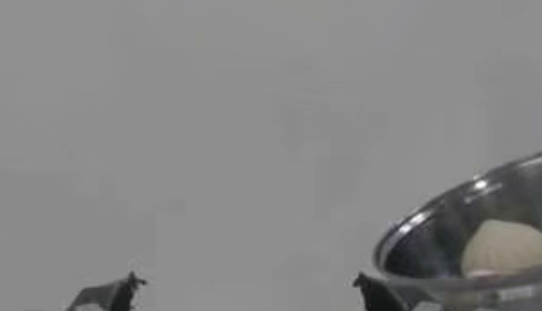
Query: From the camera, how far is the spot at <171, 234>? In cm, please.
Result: about 69.5 cm
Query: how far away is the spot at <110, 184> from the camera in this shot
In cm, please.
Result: about 67.8 cm
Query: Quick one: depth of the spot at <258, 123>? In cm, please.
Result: about 71.9 cm
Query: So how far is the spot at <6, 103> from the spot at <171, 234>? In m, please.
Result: about 0.244 m
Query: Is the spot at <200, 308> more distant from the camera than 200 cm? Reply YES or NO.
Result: NO
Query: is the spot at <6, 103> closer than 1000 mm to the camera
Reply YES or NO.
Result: YES
